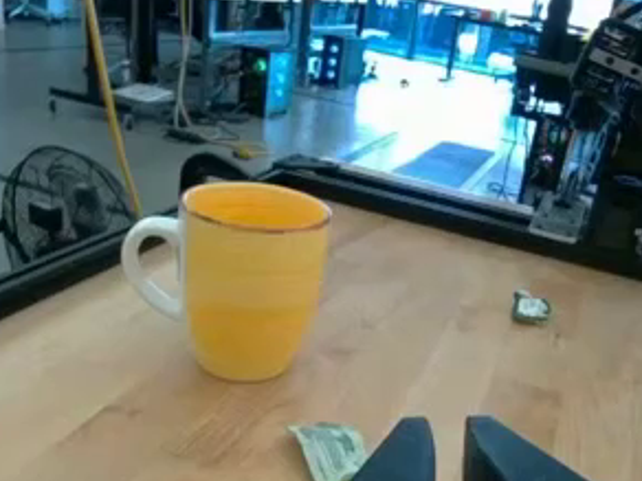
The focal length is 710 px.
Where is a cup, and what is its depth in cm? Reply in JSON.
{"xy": [247, 231], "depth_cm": 37.7}
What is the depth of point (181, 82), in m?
4.416
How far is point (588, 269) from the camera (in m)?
0.730
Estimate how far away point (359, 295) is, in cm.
57.6
